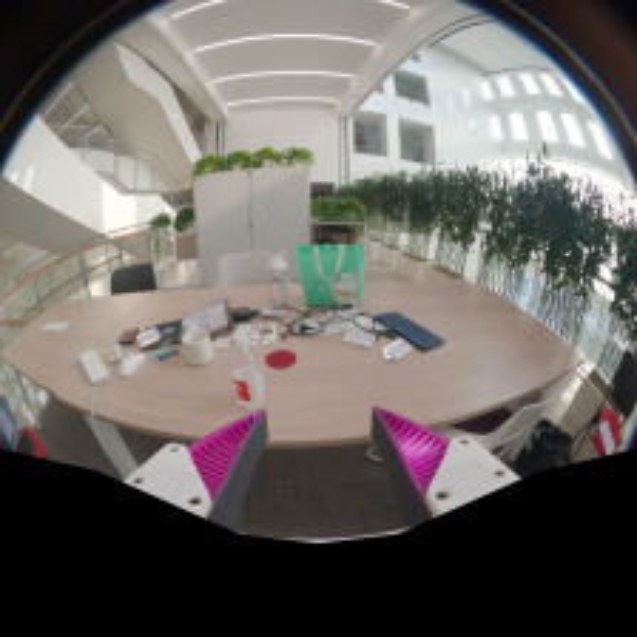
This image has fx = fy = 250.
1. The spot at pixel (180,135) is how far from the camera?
Approximately 405.6 cm.
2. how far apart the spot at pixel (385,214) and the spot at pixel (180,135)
About 534.8 cm, straight-line.
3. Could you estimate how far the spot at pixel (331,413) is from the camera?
It's 48.9 cm away.
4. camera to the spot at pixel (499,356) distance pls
The spot at pixel (499,356) sits about 64.8 cm away.
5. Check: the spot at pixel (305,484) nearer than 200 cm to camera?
Yes
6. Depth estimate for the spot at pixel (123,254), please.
Roughly 341.6 cm.
